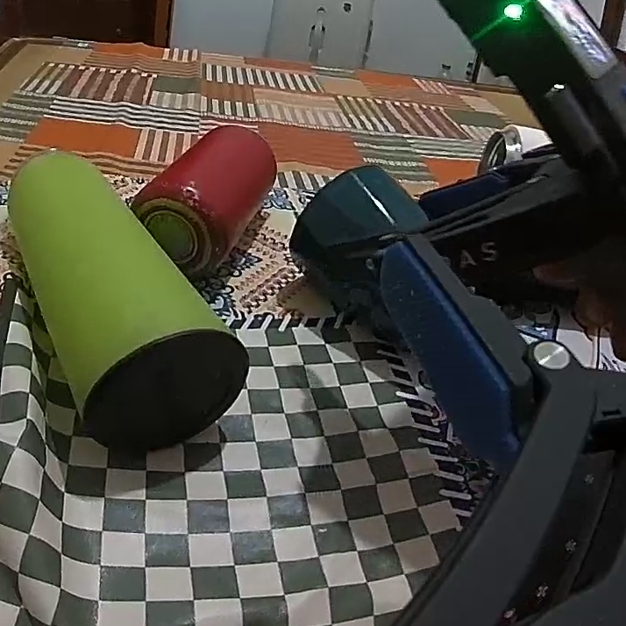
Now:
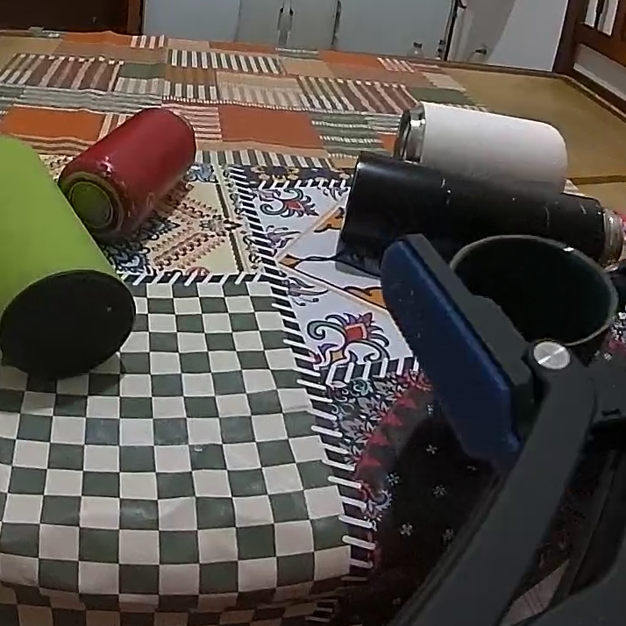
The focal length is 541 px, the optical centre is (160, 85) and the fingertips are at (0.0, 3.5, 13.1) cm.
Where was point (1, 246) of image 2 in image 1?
[72, 290]
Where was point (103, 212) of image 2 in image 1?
[186, 246]
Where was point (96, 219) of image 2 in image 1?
[178, 254]
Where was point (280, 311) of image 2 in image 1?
[388, 359]
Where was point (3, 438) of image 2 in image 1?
[86, 531]
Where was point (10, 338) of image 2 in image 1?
[99, 412]
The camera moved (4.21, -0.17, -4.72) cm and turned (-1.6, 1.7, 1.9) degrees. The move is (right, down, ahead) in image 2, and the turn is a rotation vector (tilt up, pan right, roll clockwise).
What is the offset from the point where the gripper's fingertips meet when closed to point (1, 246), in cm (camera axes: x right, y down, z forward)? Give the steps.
In image 1: (72, 290)
Lens distortion: too large to triangulate
Estimated depth: about 23.5 cm
Right of the camera: about -7.4 cm
Down from the camera: about 7.5 cm
From the fingertips = (right, down, depth) - fingertips = (-7.4, 7.5, 23.5) - (0.0, 3.5, 13.1) = (-7.4, 4.0, 10.4) cm
Between the fingers? no
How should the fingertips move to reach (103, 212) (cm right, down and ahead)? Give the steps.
In image 1: (186, 246)
Lens distortion: small
With the camera's turn undone = (186, 246) rotated by (1.6, -1.7, -1.9) degrees = (175, 229)
Parallax in x = 175 - 103 = 72 px
Pixels from centre = 175 - 160 = 15 px
Depth = (focal length * move right - pixels from centre * move ahead) / parallax = (541 * 4.21 - 15 * (-4.72)) / 72 = (2277.61 - (-70.8)) / 72 = 2348.41 / 72 = 32.6 cm
Right of the camera: about -3.5 cm
Down from the camera: about 7.9 cm
From the fingertips = (right, down, depth) - fingertips = (-3.5, 7.9, 32.6) - (0.0, 3.5, 13.1) = (-3.5, 4.4, 19.5) cm
Between the fingers? no
